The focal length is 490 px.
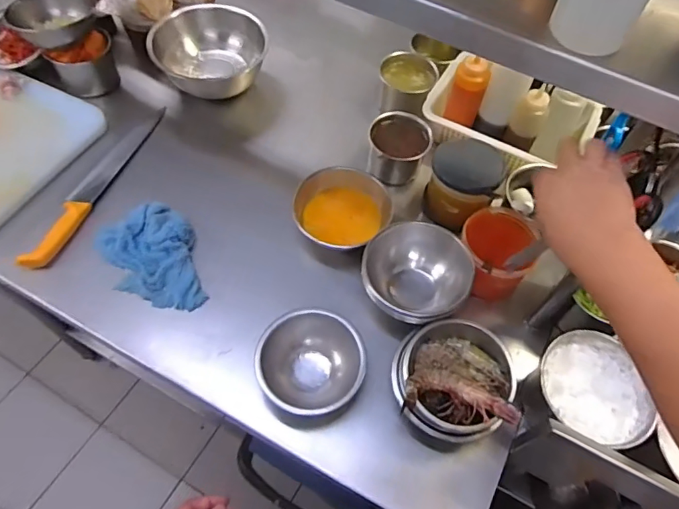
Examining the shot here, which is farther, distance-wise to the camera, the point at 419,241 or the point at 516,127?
the point at 516,127

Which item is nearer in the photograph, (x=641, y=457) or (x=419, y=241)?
(x=641, y=457)

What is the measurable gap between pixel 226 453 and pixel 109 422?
0.353m

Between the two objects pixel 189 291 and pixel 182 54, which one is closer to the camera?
pixel 189 291

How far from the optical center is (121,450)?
1.423 m

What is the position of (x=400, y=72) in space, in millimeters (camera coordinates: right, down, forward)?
(130, -382, 1017)

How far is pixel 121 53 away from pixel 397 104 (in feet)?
2.058

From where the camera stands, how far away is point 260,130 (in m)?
1.038

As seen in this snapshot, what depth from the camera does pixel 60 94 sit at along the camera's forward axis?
0.974 meters

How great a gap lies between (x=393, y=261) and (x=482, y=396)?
0.806 ft

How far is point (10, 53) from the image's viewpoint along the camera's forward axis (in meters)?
1.028

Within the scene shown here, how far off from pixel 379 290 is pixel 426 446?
0.244 meters

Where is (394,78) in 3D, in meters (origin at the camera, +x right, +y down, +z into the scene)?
(0.115, -0.367, 1.011)

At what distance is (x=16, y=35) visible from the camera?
102.7 centimetres

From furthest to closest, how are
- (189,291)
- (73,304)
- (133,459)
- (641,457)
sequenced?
(133,459)
(73,304)
(189,291)
(641,457)

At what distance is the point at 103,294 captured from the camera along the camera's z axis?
0.896 metres

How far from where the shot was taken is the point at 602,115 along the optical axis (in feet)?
3.011

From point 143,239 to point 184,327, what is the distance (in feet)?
0.532

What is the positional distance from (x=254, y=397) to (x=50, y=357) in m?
1.086

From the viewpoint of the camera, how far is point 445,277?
78.2 centimetres

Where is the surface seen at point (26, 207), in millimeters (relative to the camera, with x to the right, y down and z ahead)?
(-537, -81, 872)

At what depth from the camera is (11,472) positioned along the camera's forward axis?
1381 millimetres

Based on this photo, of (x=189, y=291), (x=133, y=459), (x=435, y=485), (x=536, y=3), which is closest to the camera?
(x=536, y=3)
